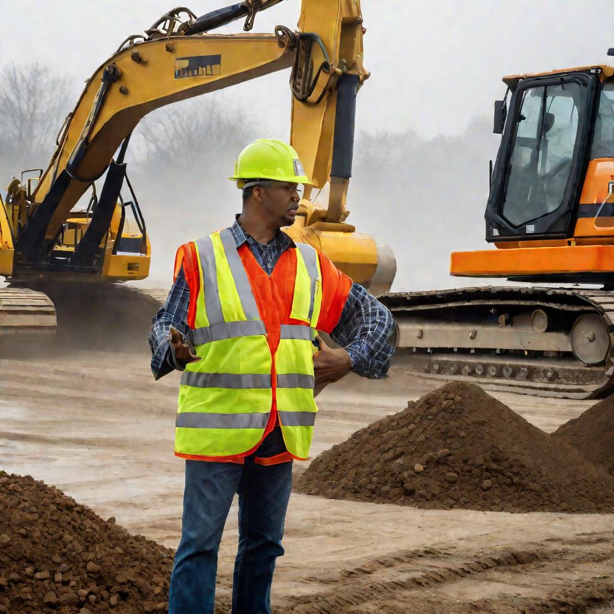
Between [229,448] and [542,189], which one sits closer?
[229,448]

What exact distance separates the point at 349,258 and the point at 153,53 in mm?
4251

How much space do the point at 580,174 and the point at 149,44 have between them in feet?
18.7

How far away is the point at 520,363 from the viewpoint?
20.9 metres

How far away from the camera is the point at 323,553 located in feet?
29.0

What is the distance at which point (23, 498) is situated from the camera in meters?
7.47

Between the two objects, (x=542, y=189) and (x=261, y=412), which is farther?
(x=542, y=189)

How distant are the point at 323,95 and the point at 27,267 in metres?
7.65

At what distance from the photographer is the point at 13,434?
48.4ft

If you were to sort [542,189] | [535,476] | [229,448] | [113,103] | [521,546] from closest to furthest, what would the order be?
1. [229,448]
2. [521,546]
3. [535,476]
4. [542,189]
5. [113,103]

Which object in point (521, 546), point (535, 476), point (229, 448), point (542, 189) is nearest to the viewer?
point (229, 448)

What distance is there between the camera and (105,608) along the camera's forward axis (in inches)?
257

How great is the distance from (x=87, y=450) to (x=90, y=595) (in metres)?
7.29

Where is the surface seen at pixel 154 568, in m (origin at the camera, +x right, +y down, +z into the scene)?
(-0.57, 0.98, 7.17)

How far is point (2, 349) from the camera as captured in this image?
24272 millimetres

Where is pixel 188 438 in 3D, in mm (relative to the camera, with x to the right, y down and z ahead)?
(-344, 381, 5569)

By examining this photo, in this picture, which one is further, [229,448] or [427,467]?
[427,467]

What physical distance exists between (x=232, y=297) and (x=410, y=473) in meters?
5.81

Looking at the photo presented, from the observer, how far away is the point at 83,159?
23663mm

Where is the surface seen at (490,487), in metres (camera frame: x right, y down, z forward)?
(1.06, 1.04, 11.10)

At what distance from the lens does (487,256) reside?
65.8 feet

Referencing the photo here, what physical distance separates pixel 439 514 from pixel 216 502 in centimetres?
511

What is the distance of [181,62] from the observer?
2134cm
